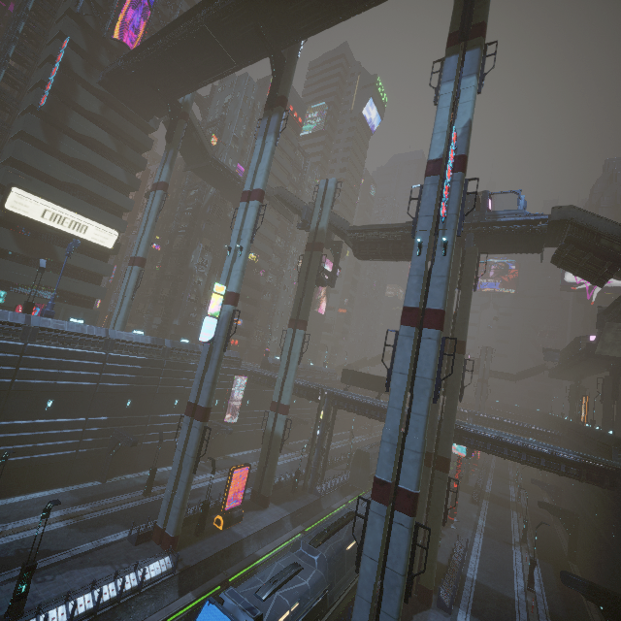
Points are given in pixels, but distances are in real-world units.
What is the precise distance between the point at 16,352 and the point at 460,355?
34.3m

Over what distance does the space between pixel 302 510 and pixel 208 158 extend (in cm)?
4461

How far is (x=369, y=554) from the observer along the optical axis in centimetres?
1515

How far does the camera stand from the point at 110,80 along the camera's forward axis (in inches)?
1374

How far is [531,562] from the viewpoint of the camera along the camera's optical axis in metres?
26.8

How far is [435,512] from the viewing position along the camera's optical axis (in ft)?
75.5

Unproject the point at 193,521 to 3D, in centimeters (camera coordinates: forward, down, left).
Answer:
(2600, 1767, 979)

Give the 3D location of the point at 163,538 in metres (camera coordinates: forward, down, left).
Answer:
(22.23, 16.29, 10.53)

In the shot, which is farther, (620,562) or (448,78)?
(620,562)

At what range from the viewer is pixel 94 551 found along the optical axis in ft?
67.7

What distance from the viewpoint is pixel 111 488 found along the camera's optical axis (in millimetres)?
28625

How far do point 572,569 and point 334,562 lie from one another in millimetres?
30130

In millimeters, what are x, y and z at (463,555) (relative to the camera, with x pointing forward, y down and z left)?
(27844, 21970, -13704)

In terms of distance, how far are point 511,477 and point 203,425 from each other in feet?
228

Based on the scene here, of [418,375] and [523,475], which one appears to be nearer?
[418,375]

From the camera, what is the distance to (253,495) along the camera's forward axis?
31.6 meters

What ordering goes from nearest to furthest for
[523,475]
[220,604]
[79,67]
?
[220,604], [79,67], [523,475]

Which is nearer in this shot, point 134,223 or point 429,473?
point 429,473

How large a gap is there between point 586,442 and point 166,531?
4488cm

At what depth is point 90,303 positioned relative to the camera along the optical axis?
38.9 m

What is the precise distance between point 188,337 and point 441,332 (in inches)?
1731

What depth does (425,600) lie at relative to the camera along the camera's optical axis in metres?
22.1

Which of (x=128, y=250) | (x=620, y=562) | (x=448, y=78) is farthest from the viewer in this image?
(x=128, y=250)
